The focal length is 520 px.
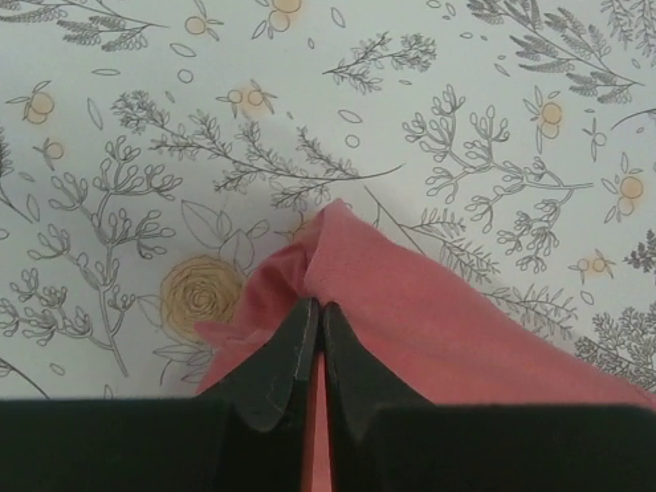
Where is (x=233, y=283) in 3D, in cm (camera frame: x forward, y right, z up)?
(23.1, -4.2, -1.7)

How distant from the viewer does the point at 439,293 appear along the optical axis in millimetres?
230

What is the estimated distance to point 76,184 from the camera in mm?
220

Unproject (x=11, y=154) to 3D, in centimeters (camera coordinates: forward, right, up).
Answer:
(21.5, -13.3, 3.8)

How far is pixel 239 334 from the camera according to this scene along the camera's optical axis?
0.741 feet

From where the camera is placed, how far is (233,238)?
0.231m

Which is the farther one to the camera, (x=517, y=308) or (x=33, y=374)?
(x=517, y=308)

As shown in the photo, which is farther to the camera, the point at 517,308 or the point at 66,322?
the point at 517,308

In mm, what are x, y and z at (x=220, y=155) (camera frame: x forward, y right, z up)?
(230, -48, 40)

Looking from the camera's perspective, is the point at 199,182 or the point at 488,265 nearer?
the point at 199,182

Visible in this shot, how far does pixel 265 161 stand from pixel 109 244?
77mm

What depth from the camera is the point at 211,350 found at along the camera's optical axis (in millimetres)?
230

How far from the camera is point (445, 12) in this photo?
24.7cm

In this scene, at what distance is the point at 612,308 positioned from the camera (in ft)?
0.868

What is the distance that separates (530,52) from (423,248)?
0.363 ft

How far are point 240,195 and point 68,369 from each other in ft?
0.345

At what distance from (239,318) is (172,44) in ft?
0.404

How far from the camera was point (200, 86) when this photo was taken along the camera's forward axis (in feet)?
0.748

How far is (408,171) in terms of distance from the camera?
245mm

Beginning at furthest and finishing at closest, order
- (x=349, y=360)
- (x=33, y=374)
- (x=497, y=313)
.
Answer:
(x=497, y=313), (x=33, y=374), (x=349, y=360)

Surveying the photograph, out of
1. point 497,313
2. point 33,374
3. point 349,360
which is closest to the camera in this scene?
point 349,360

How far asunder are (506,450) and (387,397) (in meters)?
0.051

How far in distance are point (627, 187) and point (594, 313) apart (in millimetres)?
66
